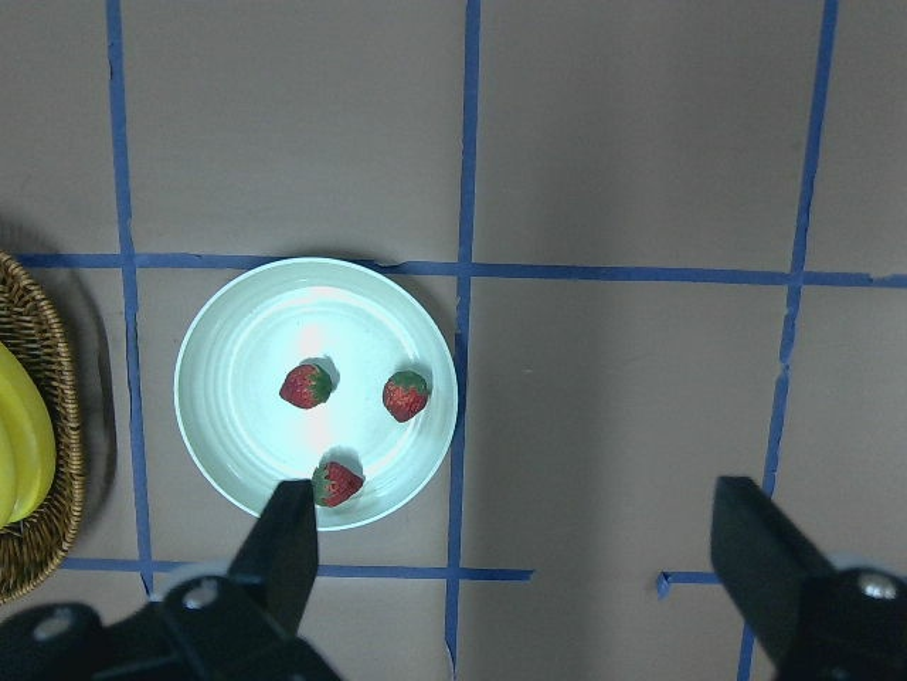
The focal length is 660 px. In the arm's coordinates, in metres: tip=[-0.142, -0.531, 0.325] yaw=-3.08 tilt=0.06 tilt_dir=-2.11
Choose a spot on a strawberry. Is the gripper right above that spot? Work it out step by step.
Strawberry: pixel (404, 396)
Where the gripper would land: (476, 322)
Gap right in the picture ≈ -0.050 m
Gap up in the picture ≈ -0.046 m
Picture right, in the arm's axes = (cos(yaw), sin(yaw)) = (cos(-3.08), sin(-3.08)) = (-0.998, -0.062)
Picture up, in the arm's axes = (-sin(yaw), cos(yaw)) = (0.062, -0.998)
Move = gap right · picture right + gap up · picture up = -0.050 · (-0.998, -0.062) + (-0.046) · (0.062, -0.998) = (0.047, 0.049) m
New position = tip + move = (-0.142, -0.531) + (0.047, 0.049) = (-0.095, -0.482) m
Distance to move = √(0.047² + 0.049²) = 0.068 m
Lined up (within 0.02 m)? 0.068 ≥ 0.02, so no
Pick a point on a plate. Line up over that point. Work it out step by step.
Plate: pixel (294, 311)
Where the gripper would land: (476, 322)
Gap right in the picture ≈ -0.128 m
Gap up in the picture ≈ 0.012 m
Picture right, in the arm's axes = (cos(yaw), sin(yaw)) = (cos(-3.08), sin(-3.08)) = (-0.998, -0.062)
Picture up, in the arm's axes = (-sin(yaw), cos(yaw)) = (0.062, -0.998)
Move = gap right · picture right + gap up · picture up = -0.128 · (-0.998, -0.062) + 0.012 · (0.062, -0.998) = (0.128, -0.004) m
New position = tip + move = (-0.142, -0.531) + (0.128, -0.004) = (-0.014, -0.535) m
Distance to move = √(0.128² + (-0.004)²) = 0.128 m
Lined up before the move (within 0.02 m)? 0.128 ≥ 0.02, so no
